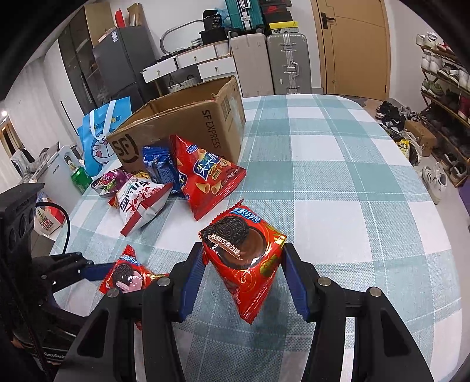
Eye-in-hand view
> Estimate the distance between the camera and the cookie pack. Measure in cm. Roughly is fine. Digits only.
10
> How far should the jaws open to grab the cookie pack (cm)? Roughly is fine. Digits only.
5
